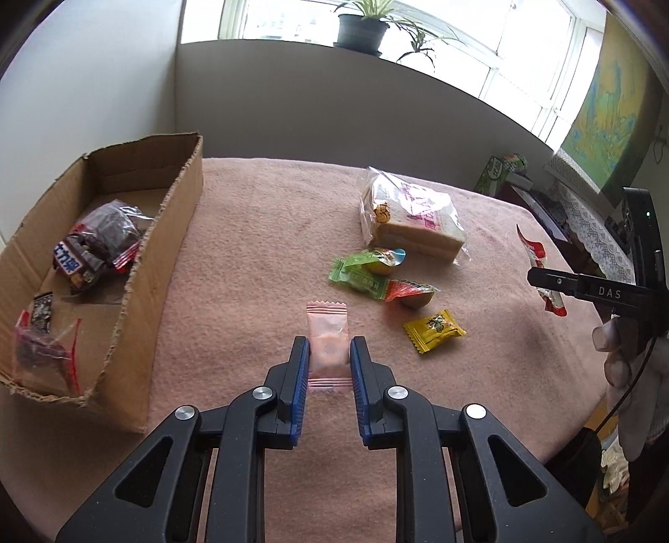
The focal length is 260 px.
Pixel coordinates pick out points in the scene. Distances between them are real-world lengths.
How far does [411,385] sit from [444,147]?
2.890ft

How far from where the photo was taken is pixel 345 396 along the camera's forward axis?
145 millimetres

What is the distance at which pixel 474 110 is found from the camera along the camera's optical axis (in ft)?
2.129

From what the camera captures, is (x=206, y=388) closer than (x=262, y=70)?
Yes

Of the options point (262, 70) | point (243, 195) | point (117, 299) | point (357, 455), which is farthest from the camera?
point (262, 70)

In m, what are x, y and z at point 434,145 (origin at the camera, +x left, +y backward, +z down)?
(-0.363, -0.755, -0.458)

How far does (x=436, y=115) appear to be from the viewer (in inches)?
26.28

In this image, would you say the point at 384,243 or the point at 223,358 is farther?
the point at 384,243

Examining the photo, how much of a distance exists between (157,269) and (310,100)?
68.2 cm

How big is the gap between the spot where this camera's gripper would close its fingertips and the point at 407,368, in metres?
0.070

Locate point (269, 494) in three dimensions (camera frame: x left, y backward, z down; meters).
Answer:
(0.031, -0.096, 0.114)

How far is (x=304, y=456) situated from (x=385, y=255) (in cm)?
16.0

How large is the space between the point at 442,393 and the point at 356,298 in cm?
9.7

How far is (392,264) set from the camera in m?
0.203

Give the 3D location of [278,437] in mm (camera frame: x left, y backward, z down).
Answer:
(15, -64, 47)

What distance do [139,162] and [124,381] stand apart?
0.818ft

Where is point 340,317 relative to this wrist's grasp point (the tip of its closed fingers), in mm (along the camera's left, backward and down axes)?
(-6, -5, -14)

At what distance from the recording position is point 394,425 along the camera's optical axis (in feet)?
0.223

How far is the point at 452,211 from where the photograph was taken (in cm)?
26.0

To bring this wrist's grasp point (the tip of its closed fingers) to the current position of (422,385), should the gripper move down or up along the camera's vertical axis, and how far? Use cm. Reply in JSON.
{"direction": "down", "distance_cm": 4.0}

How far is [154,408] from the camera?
110 mm

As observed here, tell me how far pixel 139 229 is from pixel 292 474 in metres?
0.192

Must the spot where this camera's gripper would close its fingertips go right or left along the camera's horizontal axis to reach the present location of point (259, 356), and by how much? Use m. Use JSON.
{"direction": "left", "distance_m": 0.043}

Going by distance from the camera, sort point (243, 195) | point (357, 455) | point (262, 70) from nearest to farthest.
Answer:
1. point (357, 455)
2. point (243, 195)
3. point (262, 70)

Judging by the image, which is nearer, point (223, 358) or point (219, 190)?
point (223, 358)

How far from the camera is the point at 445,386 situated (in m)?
0.159

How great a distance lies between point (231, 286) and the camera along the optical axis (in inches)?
7.07
